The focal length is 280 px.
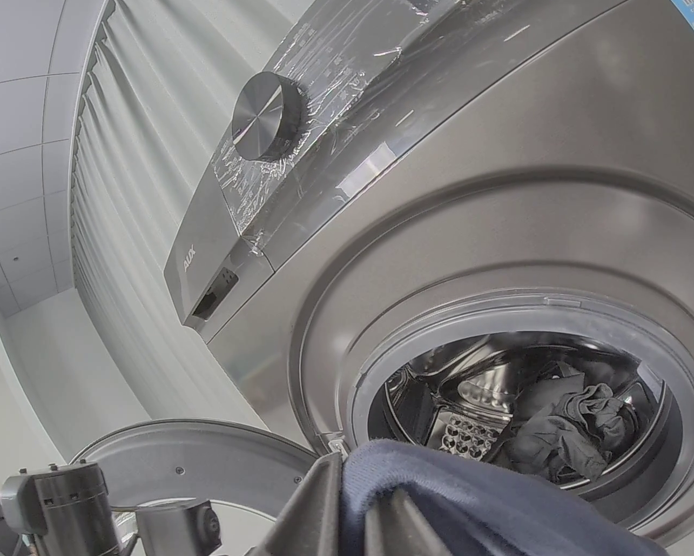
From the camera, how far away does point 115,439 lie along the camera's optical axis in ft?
0.724

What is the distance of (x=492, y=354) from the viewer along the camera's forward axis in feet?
1.545

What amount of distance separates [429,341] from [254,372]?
0.725 ft

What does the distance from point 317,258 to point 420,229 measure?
0.249 feet

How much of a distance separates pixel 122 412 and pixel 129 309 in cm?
195.2

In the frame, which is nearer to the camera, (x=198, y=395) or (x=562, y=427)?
(x=562, y=427)

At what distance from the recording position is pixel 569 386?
1.150ft

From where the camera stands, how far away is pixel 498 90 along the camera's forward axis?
112 millimetres

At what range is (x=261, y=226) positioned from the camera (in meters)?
0.211

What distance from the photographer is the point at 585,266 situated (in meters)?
0.126

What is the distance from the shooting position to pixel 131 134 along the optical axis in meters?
1.156

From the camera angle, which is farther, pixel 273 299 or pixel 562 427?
pixel 562 427

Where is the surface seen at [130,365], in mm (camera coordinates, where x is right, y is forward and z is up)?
(-2394, 2503, -917)

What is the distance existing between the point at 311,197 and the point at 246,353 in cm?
20.6

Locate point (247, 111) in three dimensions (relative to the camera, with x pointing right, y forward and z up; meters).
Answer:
(-0.067, 0.173, 0.116)

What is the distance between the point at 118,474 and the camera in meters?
0.203

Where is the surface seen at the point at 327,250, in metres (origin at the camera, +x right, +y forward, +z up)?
(-0.014, 0.195, 0.019)

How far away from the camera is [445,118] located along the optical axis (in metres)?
0.129

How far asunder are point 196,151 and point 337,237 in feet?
3.460

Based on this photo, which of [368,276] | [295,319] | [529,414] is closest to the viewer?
[368,276]

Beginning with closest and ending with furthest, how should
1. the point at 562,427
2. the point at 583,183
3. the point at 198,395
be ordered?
the point at 583,183 → the point at 562,427 → the point at 198,395

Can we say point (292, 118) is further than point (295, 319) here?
No

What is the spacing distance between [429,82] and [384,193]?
6.5 centimetres
